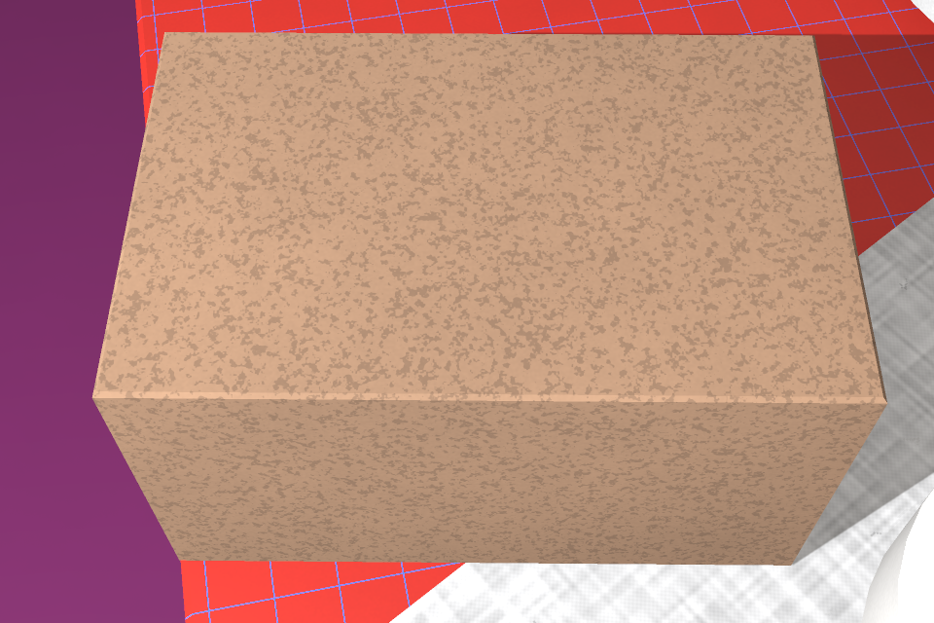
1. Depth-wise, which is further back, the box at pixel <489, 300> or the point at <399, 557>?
point at <399, 557>
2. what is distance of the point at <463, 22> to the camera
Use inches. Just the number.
14.1
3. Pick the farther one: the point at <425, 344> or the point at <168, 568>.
point at <168, 568>
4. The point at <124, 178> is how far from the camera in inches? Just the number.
44.2
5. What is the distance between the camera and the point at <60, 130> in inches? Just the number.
45.4
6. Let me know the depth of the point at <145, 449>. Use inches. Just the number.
8.8
